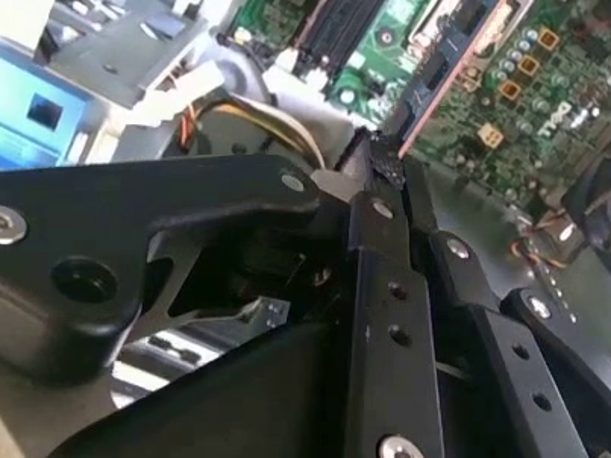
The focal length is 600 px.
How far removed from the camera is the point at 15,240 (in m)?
0.073

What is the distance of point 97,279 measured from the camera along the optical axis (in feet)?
0.247

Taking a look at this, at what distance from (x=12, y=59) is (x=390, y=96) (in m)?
0.219

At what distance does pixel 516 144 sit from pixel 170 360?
250mm

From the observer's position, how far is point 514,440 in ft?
0.240

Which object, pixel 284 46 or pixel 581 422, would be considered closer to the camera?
pixel 581 422

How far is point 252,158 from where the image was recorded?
11.1cm

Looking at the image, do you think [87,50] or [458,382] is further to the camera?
[87,50]

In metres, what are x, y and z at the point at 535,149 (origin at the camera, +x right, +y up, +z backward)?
(0.152, 0.052, -0.381)

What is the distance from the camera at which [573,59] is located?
1.148ft

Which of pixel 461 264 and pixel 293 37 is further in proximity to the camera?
pixel 293 37

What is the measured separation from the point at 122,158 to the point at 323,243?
19.9 cm

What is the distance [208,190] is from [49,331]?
0.036 meters

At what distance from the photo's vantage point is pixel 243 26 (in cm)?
35.1

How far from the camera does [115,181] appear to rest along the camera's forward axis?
89 millimetres

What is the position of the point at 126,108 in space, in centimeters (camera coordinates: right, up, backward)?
(-6.6, 4.5, -22.9)

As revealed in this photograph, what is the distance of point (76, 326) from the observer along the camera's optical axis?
0.220ft

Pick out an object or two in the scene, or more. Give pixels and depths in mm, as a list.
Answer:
- motherboard (592, 38): 343 mm
